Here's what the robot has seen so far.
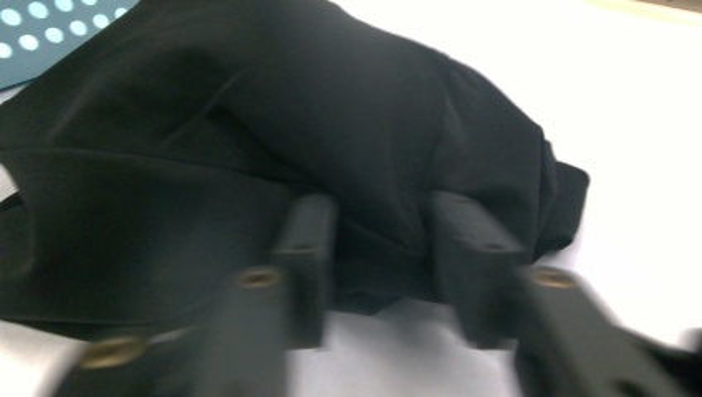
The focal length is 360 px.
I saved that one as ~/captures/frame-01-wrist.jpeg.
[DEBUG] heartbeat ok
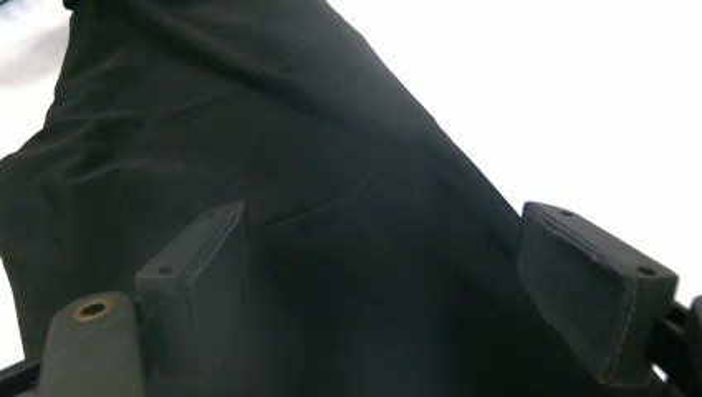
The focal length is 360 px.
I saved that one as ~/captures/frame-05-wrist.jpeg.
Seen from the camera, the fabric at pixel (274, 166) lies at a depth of 7 in.
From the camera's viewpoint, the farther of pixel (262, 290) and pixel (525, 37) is pixel (525, 37).
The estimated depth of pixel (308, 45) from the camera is 8 in.
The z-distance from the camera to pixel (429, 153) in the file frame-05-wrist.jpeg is 6 in.
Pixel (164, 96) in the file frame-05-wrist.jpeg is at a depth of 8 in.
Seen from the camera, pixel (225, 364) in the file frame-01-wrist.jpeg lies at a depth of 2 in.
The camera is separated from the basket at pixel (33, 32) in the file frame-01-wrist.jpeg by 9 in.
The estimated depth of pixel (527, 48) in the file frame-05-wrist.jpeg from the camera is 8 in.
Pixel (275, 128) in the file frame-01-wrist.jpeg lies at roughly 4 in from the camera.
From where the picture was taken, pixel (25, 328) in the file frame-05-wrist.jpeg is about 6 in away.
